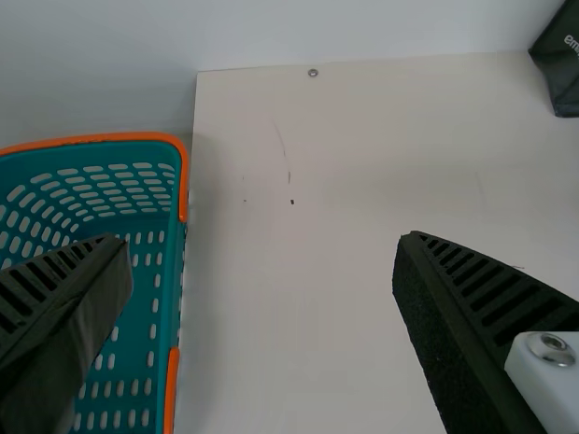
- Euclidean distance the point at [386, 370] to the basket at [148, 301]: 35 centimetres
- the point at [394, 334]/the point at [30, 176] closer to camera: The point at [394, 334]
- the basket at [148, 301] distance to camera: 54 centimetres
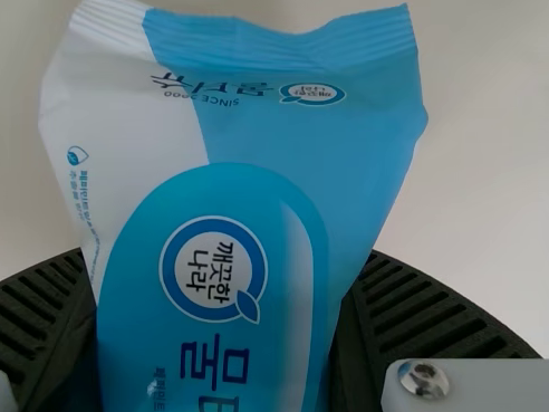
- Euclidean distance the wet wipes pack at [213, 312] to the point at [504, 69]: 14 centimetres
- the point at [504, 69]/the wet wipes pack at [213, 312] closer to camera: The wet wipes pack at [213, 312]
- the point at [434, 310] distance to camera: 9 centimetres
